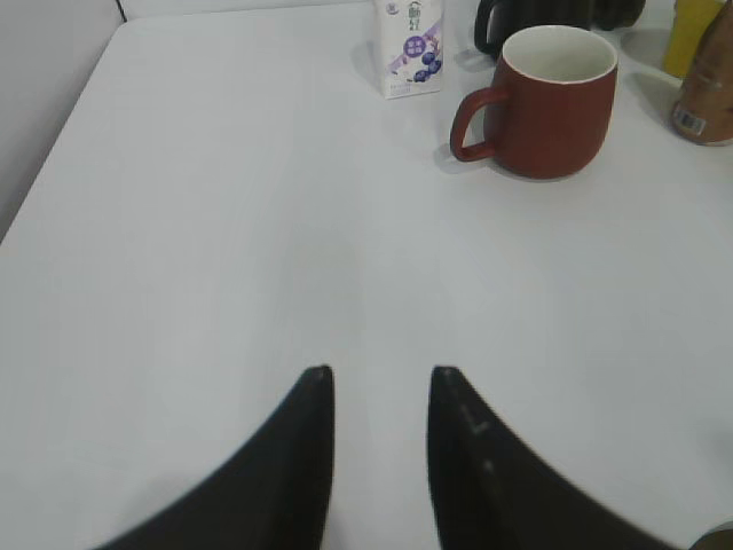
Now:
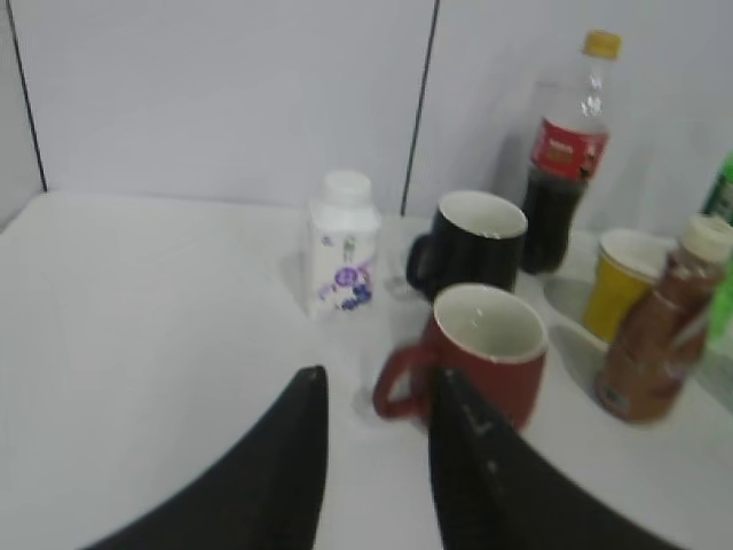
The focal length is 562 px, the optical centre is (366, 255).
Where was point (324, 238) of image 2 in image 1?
[389, 6]
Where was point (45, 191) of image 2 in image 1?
[125, 21]
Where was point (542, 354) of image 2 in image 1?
[614, 72]
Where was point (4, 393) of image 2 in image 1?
[140, 179]
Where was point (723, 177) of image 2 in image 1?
out of view
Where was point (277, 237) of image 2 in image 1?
[344, 32]
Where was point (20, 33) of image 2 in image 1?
out of view
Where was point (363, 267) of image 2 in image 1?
[431, 34]
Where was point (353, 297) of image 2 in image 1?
[424, 68]
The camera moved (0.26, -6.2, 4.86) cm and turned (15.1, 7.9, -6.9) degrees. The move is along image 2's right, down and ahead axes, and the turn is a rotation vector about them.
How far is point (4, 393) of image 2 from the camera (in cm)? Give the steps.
Same point in image 1: (140, 179)
Lens distortion: small
Without the rotation = (140, 179) rotated by (-15.1, -7.9, 6.9) degrees = (49, 295)
Shift in y = 295 - 393 = -98 px
Pixels from centre = 295 - 255 = 40 px
Depth = (focal length * move down - pixels from centre * move ahead) / shift = (562 * (-6.2) - 40 * 4.86) / (-98) = (-3484.4 - 194.4) / (-98) = -3678.8 / (-98) = 37.5 cm
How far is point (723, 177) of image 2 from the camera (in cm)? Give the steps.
Same point in image 1: out of view, so can't triangulate
Estimated depth ~ 48.2 cm
